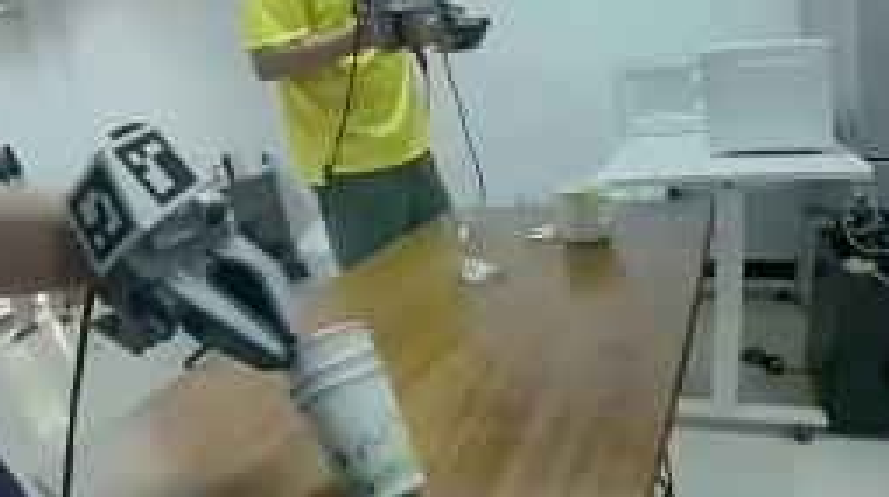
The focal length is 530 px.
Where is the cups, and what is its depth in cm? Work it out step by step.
Position in the image: (358, 418)
Edge pixels: (312, 437), (396, 402)
Size in the image = √((396 - 312)² + (437 - 402)²) = 91 px
Actual size ≈ 6.4 cm
Depth = focal length × actual size / size in the image = 530 × 6.4 / 91 = 37.3 cm
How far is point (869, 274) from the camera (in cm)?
107.2
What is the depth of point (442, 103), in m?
2.460
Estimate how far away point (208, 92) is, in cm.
318.8
